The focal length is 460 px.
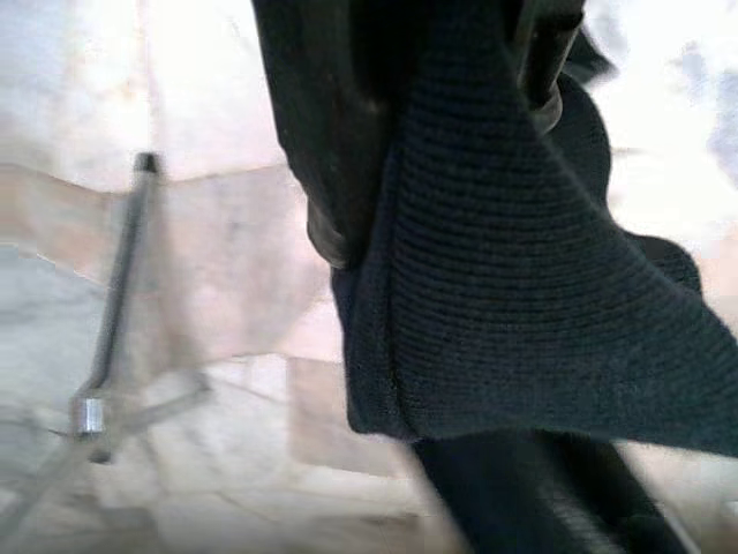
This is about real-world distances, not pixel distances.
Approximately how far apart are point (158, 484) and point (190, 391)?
233 millimetres

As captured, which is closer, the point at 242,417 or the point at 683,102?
the point at 683,102

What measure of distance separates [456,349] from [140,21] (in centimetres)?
69.9

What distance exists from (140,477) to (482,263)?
1.031m

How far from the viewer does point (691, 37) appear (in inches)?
24.62

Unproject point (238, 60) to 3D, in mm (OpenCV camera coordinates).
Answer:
(-173, -298, 603)

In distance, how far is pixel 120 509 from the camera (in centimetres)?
92.3

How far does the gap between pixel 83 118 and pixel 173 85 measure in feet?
0.449

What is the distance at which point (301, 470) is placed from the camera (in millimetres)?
931

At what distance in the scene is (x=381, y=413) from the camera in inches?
2.83

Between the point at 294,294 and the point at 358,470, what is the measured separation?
41.3 cm

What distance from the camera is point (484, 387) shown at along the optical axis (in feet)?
0.207

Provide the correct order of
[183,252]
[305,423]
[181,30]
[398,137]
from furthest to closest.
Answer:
[305,423], [183,252], [181,30], [398,137]

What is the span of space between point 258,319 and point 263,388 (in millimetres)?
145

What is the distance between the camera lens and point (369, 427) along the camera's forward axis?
0.080m

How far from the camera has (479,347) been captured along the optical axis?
60 millimetres

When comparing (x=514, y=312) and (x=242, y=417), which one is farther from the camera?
(x=242, y=417)

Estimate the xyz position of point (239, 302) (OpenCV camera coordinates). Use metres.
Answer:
(-0.219, 0.029, 0.773)

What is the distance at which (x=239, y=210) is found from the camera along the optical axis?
692 millimetres

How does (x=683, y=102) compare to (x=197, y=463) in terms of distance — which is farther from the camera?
(x=197, y=463)

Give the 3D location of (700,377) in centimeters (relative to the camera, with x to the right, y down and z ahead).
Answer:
(4.4, 1.2, 6.0)

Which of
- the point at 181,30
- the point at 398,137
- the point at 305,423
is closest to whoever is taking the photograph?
the point at 398,137

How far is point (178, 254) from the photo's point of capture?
725 mm
